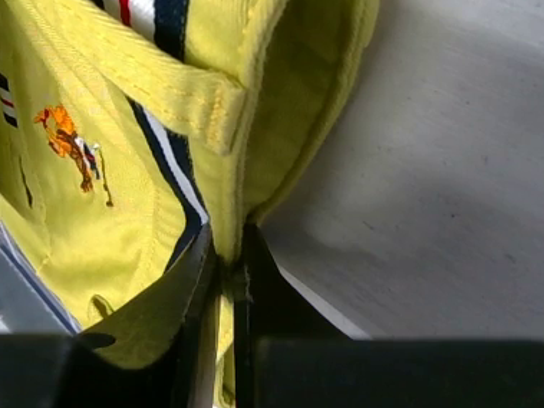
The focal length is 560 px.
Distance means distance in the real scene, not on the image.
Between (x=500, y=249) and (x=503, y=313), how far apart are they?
14 mm

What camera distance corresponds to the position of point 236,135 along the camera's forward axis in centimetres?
7.3

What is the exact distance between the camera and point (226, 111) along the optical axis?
66 millimetres

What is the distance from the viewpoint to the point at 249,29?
0.06 meters

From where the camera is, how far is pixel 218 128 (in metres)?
0.07

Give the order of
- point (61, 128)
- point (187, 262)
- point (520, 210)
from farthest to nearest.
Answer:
point (61, 128) → point (187, 262) → point (520, 210)

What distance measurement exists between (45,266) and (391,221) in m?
0.17

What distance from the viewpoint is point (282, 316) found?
88mm

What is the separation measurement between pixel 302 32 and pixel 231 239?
0.04 metres

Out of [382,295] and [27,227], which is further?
[27,227]

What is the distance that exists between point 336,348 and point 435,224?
70 mm

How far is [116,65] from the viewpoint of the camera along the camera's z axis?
72mm

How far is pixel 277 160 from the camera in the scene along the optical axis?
109mm

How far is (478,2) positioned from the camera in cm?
7.3

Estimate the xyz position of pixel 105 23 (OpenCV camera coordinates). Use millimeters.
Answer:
(-21, -23, 70)

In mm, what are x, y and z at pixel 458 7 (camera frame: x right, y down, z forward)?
(25, -27, 75)

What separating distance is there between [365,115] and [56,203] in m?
0.13

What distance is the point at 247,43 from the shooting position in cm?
6.0

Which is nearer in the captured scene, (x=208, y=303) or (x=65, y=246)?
(x=208, y=303)

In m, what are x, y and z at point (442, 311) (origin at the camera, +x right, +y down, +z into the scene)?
(0.033, 0.021, 0.112)

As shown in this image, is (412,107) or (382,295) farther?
(382,295)

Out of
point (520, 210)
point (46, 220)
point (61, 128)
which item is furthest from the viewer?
point (46, 220)
